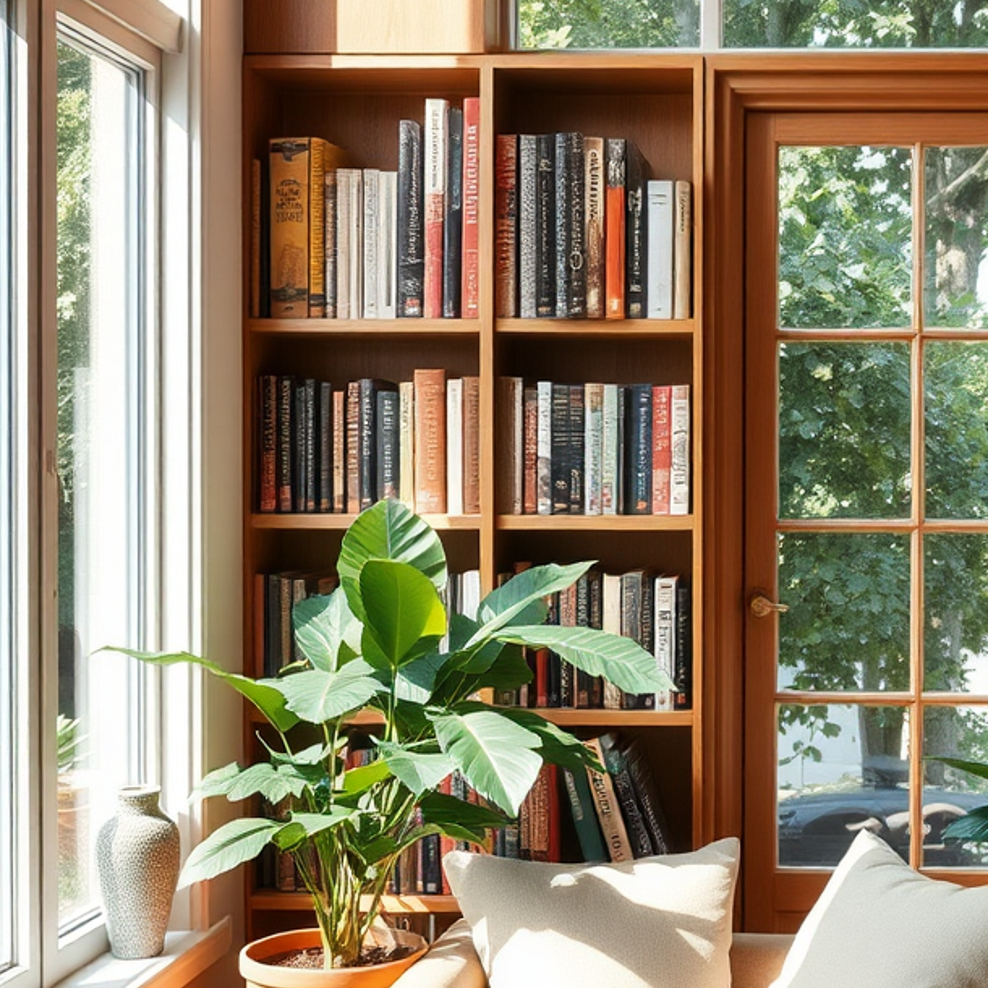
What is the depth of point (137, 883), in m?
3.141
